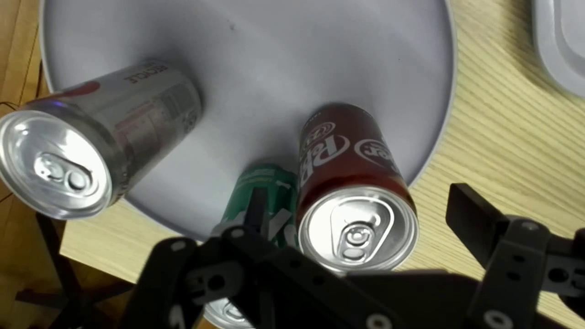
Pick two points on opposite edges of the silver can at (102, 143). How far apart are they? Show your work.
Real span ≈ 5.7 cm
Opposite edges: (81, 83), (121, 197)
Span in the image = √((121 − 81)² + (197 − 83)²) = 121 px
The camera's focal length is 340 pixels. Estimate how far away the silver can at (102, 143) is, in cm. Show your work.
Depth = focal length × real span / span in the image = 340 × 5.7 / 121 = 16.0 cm
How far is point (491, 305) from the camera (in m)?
0.075
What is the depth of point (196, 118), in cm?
22.4
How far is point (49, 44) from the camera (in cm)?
21.5
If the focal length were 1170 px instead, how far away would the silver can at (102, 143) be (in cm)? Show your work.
Depth = focal length × real span / span in the image = 1170 × 5.7 / 121 = 55.1 cm
